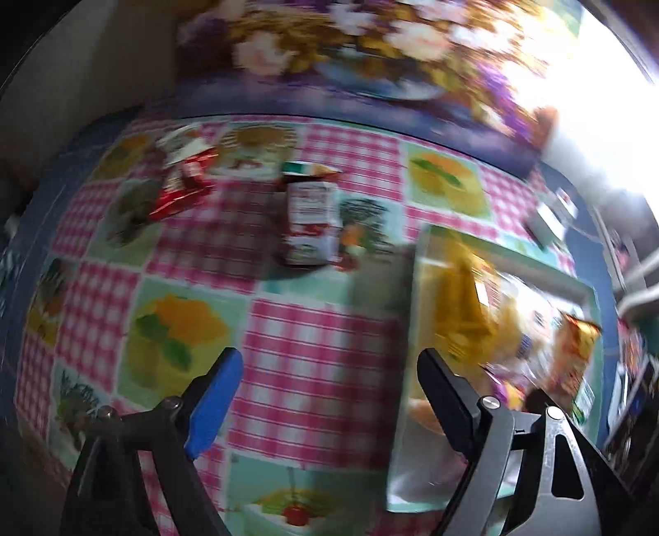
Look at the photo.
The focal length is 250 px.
Distance, the red-and-white pack at (311, 219) to the red wrapper at (181, 189) in millimetres? Digits only. 138
Tell me the distance from the viewpoint to the red wrapper at (181, 189). Give it in millimetres. Digits only. 203
camera to the red-and-white pack at (311, 219) distance pls
Give it in millimetres. Digits only. 184
Along the viewing direction, how far away is the tray at (439, 474) in millimetres? Digits only. 148
So how far away from us is the point at (263, 289) in this picture in millimetres? Digits only. 203
